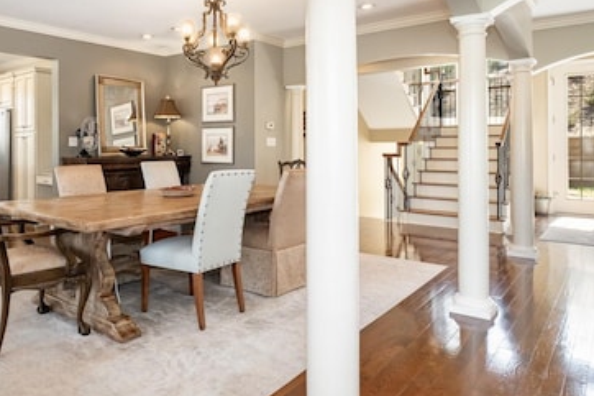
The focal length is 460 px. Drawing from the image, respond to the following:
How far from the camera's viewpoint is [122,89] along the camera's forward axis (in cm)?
603

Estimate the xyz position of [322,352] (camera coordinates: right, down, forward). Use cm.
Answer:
(7, 53, 173)

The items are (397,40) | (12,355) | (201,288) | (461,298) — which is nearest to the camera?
(12,355)

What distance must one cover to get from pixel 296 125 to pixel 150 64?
2.32 m

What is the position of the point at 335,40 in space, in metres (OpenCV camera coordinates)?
(0.13, -0.55, 1.59)

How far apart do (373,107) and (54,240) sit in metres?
6.39

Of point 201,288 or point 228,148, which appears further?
point 228,148

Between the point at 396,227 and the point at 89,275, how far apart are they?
4837 mm

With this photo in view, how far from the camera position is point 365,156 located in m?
8.88

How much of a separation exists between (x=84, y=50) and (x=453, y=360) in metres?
5.32

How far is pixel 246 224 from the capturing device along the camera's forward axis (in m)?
3.83

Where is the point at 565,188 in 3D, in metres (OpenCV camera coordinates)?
(4.11, -0.21, 7.94)

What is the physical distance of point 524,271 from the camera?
4584mm

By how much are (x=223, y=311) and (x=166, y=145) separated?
3.97 m

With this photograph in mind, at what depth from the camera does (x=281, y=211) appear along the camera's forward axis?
3456 mm

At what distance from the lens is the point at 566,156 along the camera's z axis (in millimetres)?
7909

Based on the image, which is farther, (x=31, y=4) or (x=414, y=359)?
(x=31, y=4)

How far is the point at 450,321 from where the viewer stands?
331 cm

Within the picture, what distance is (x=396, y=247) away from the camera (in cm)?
550

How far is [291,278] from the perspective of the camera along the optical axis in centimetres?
372

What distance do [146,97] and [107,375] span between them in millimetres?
4900

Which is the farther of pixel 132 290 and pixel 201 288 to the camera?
pixel 132 290

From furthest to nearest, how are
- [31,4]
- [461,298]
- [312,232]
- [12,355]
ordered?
[31,4] → [461,298] → [12,355] → [312,232]
